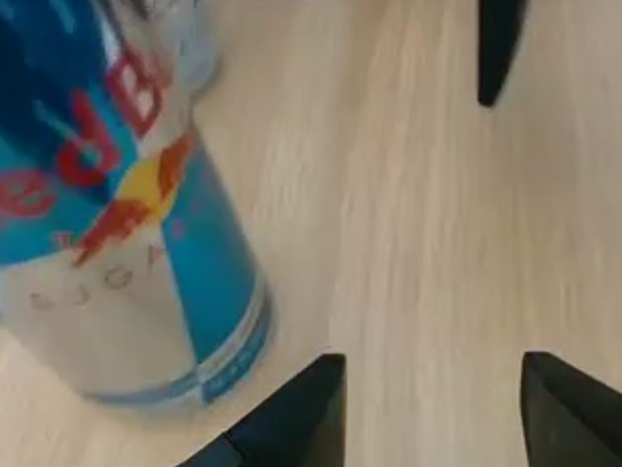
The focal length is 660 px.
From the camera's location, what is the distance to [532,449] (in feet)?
0.310

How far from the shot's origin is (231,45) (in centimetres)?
24.0

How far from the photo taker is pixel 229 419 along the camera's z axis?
147 millimetres

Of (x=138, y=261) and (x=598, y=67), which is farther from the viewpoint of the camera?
(x=598, y=67)

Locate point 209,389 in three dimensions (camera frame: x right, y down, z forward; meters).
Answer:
(-0.022, 0.035, 0.146)

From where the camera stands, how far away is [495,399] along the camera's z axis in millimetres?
134

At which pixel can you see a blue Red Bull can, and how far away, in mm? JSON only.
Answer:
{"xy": [63, 199], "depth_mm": 100}

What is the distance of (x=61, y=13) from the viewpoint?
8.5 cm

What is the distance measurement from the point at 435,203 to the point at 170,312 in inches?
3.13

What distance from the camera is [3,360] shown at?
170mm

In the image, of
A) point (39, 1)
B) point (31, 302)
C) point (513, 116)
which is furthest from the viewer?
point (513, 116)

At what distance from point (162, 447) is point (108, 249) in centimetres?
5.7

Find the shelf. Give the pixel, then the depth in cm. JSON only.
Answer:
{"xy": [526, 199], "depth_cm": 16.8}

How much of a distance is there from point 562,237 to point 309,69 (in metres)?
0.106

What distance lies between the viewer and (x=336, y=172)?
0.188m

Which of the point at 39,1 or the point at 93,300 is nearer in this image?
the point at 39,1

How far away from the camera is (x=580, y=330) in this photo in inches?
5.53

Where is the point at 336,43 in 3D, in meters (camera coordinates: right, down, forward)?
(0.009, -0.065, 0.229)
